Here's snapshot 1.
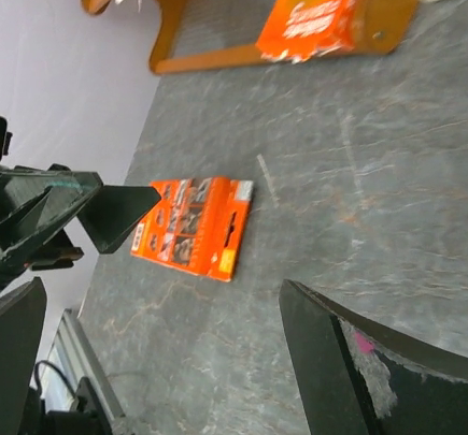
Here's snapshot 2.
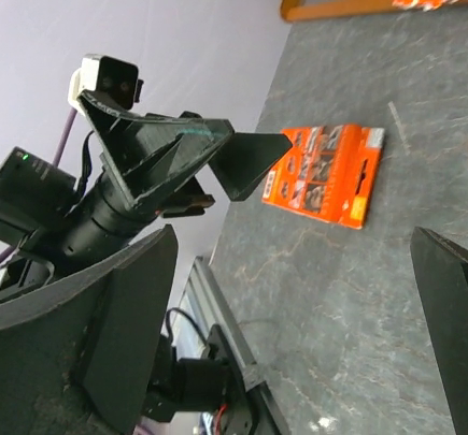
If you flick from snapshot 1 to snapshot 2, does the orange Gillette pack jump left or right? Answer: right
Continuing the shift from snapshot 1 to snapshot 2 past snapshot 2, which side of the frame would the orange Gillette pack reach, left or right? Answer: right
